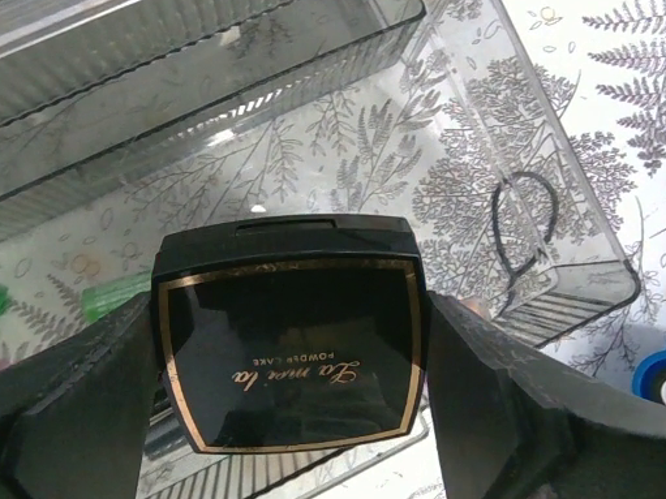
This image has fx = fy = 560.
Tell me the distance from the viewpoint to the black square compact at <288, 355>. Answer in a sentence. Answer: The z-distance from the camera to the black square compact at <288, 355> is 13.5 centimetres.
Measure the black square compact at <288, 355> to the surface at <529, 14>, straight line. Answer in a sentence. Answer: In the real scene, the black square compact at <288, 355> and the surface at <529, 14> are separated by 24.5 centimetres, point to point.
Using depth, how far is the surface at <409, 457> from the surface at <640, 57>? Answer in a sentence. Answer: The actual distance between the surface at <409, 457> and the surface at <640, 57> is close to 23.8 centimetres.
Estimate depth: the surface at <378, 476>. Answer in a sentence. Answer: Looking through the camera, the surface at <378, 476> is about 27.0 centimetres away.
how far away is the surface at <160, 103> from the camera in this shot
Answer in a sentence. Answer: Measured from the camera, the surface at <160, 103> is 20.7 centimetres away.
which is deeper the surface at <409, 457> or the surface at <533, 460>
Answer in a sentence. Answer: As for the surface at <409, 457> and the surface at <533, 460>, the farther away is the surface at <409, 457>.
